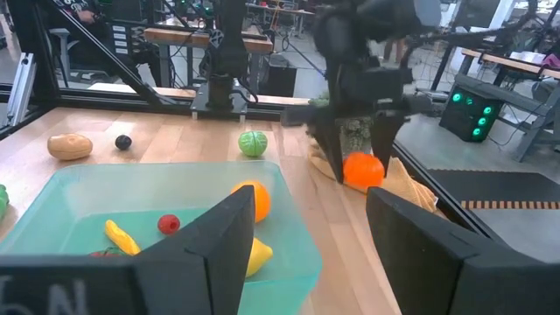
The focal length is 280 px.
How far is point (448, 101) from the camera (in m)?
3.274
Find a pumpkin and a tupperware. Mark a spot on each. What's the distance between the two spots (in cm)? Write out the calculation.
Pumpkin: at (362, 170), depth: about 33.9 cm
Tupperware: at (52, 197), depth: about 28.0 cm
Difference across the image: about 32.8 cm
Depth difference = 33.9 - 28.0 = 5.9 cm
Straight-line distance = sqrt(difference across the image^2 + depth difference^2) = sqrt(32.8^2 + 5.9^2) = 33.3 cm
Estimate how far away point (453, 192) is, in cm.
207.9
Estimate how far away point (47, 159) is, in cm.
43.7
